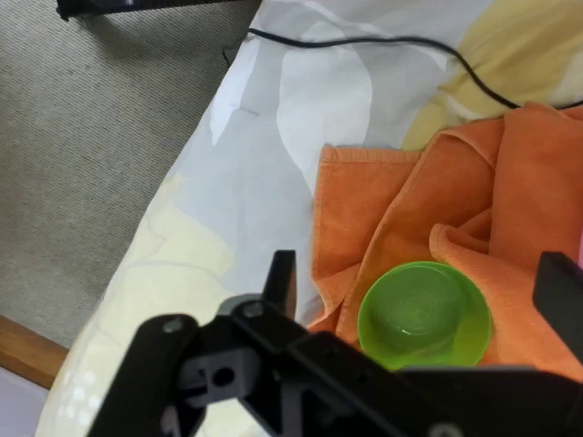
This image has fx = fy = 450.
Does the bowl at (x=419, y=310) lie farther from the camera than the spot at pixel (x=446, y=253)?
yes
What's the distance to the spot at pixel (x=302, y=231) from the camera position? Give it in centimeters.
42.9 cm
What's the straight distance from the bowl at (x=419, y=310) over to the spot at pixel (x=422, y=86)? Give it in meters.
0.218 m
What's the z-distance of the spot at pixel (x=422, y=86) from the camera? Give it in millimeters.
414 mm
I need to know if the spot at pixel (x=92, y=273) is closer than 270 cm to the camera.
yes
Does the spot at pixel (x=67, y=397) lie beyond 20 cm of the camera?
yes
